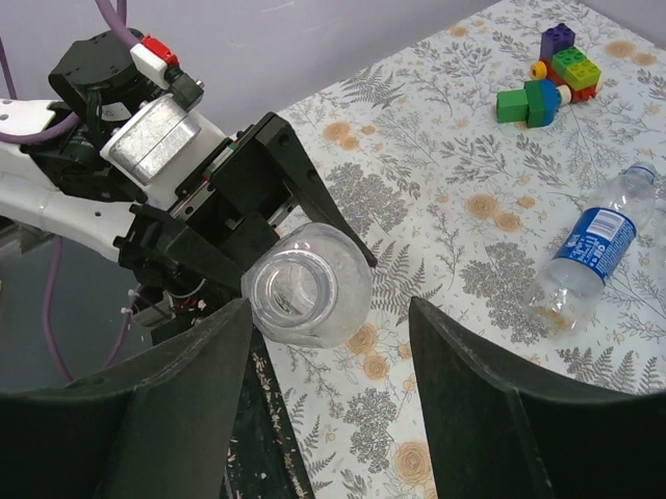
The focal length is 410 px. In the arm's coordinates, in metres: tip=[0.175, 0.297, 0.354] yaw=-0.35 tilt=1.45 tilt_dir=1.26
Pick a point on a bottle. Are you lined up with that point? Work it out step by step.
Bottle: at (565, 291)
Where the gripper would land if lowered straight down: (413, 442)
Error right in the picture: about 0.182 m
Error up in the picture: about 0.145 m
Picture right, in the arm's axes = (cos(yaw), sin(yaw)) = (cos(-0.35), sin(-0.35)) = (0.939, -0.343)
Picture up, in the arm's axes = (-sin(yaw), cos(yaw)) = (0.343, 0.939)
Move = error right * picture right + error up * picture up = 0.182 * (0.939, -0.343) + 0.145 * (0.343, 0.939) = (0.221, 0.074) m
Target = tip + move = (0.175, 0.297) + (0.221, 0.074) = (0.396, 0.371) m
Distance to move = sqrt(0.221^2 + 0.074^2) = 0.233 m
Lined up (within 0.02 m)? 0.233 >= 0.02, so no
